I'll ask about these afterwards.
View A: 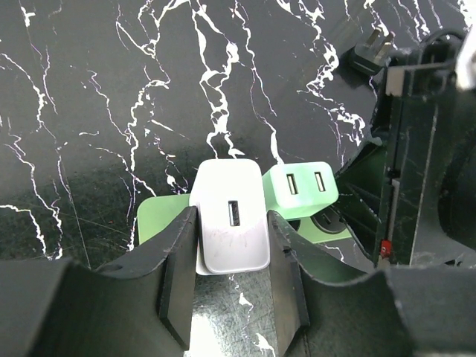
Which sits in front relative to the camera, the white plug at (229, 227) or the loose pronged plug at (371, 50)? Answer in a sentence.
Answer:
Of the white plug at (229, 227) and the loose pronged plug at (371, 50), nearest the camera position is the white plug.
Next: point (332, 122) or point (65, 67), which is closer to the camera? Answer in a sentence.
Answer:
Checking point (332, 122) against point (65, 67), the one with less depth is point (65, 67).
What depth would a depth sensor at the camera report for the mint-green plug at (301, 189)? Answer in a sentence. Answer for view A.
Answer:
The mint-green plug at (301, 189) lies at roughly 162 mm from the camera.
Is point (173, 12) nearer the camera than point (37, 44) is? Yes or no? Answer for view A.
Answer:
no
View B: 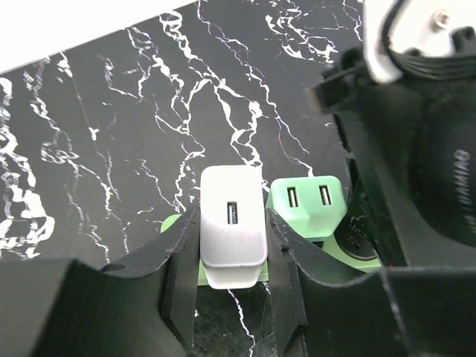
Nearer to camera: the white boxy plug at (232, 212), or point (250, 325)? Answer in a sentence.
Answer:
Between point (250, 325) and the white boxy plug at (232, 212), the nearer to the camera turns out to be the white boxy plug at (232, 212).
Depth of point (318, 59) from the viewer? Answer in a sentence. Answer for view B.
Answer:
The distance from the camera to point (318, 59) is 312 mm.
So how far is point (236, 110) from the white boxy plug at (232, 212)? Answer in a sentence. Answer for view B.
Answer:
In the real scene, point (236, 110) and the white boxy plug at (232, 212) are separated by 173 mm, point to point.
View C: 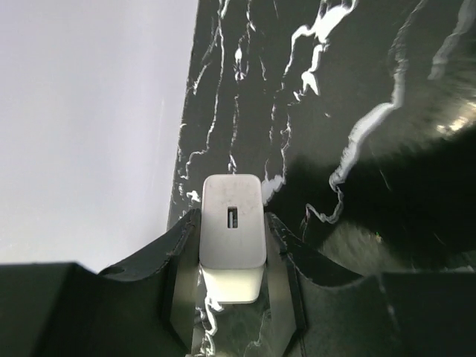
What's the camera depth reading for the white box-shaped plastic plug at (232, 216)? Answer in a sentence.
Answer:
The white box-shaped plastic plug at (232, 216) sits 134 mm from the camera.
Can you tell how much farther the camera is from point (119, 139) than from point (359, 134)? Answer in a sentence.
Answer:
Measured from the camera, point (119, 139) sits behind point (359, 134) by 155 mm.
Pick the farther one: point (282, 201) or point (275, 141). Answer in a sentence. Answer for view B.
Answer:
Checking point (282, 201) against point (275, 141), the farther from the camera turns out to be point (275, 141).
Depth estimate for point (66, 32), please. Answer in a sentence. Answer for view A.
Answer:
Point (66, 32) sits 222 mm from the camera.
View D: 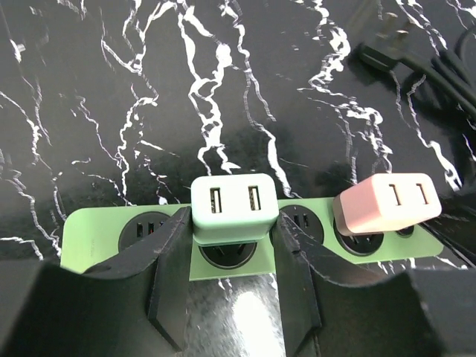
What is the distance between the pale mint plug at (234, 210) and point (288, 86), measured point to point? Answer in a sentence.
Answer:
The pale mint plug at (234, 210) and point (288, 86) sit about 154 mm from each other.
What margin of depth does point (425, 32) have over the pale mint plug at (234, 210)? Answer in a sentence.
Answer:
Along the optical axis, point (425, 32) is offset behind the pale mint plug at (234, 210) by 140 mm.
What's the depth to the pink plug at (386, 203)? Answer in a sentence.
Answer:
Looking through the camera, the pink plug at (386, 203) is about 146 mm away.
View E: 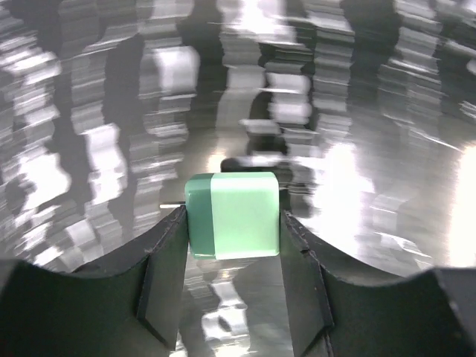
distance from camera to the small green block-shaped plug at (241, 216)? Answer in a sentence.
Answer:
The z-distance from the camera to the small green block-shaped plug at (241, 216) is 140 mm.
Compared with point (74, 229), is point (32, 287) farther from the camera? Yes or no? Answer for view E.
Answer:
no
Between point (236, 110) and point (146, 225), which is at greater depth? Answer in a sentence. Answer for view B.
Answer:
Comparing point (146, 225) and point (236, 110), the more distant object is point (236, 110).
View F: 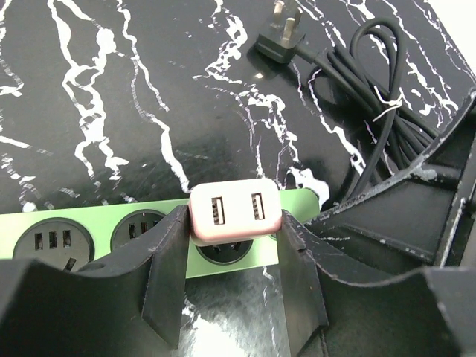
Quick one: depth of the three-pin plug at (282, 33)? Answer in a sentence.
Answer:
Relative to the camera, the three-pin plug at (282, 33) sits at a depth of 236 mm.
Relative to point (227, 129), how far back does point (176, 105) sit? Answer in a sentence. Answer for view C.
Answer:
Subtracting the depth of point (227, 129) from that of point (176, 105) gives 50 mm.
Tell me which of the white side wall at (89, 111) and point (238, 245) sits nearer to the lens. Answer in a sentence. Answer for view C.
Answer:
Looking at the white side wall at (89, 111) and point (238, 245), the camera sits closer to point (238, 245).
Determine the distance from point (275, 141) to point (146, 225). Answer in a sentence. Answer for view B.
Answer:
Between point (275, 141) and point (146, 225), the distance is 136 mm.
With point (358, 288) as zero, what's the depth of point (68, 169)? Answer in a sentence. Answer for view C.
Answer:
Depth-wise, point (68, 169) exceeds point (358, 288) by 232 mm.
